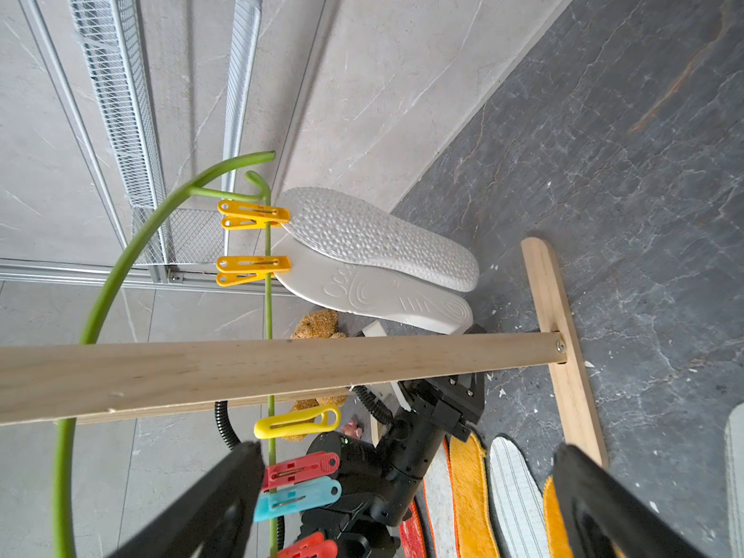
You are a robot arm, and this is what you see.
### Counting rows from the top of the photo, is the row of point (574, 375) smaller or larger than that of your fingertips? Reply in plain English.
The row number is smaller for point (574, 375).

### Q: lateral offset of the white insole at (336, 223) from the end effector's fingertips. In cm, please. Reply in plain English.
The arm's lateral step to align the jaws with the white insole at (336, 223) is 7.7 centimetres left.

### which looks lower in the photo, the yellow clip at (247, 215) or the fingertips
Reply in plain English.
In the photo, the fingertips appear lower than the yellow clip at (247, 215).

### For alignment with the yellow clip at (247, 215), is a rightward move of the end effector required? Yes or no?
no

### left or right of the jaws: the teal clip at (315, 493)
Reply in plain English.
Relative to the gripper, the teal clip at (315, 493) is on the left.

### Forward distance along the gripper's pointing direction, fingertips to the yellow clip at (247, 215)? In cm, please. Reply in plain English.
For the fingertips to be even with the yellow clip at (247, 215), the arm must advance 20.1 centimetres.

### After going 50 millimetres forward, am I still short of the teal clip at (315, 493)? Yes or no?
yes

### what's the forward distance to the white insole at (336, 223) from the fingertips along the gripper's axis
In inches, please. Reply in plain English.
Moving straight along its axis, the tool tip reaches the level of the white insole at (336, 223) after 9.3 inches.

